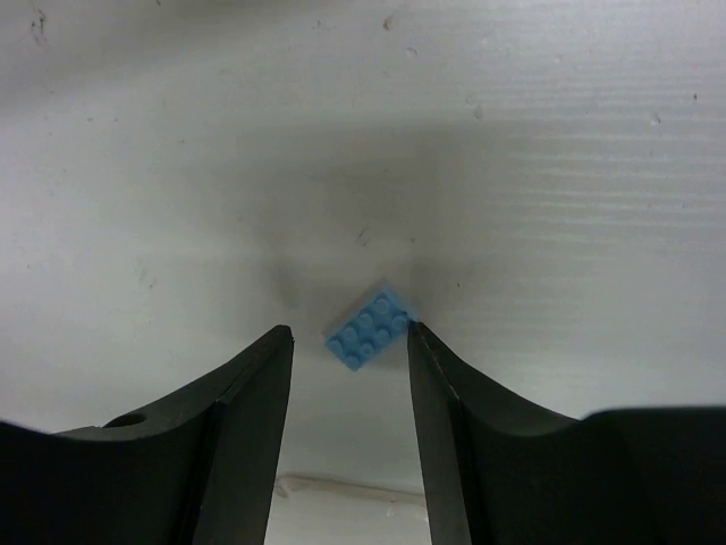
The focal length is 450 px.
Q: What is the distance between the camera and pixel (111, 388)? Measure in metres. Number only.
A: 0.195
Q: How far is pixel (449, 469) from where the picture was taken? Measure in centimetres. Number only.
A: 8.0
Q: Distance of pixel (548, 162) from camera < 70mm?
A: nope
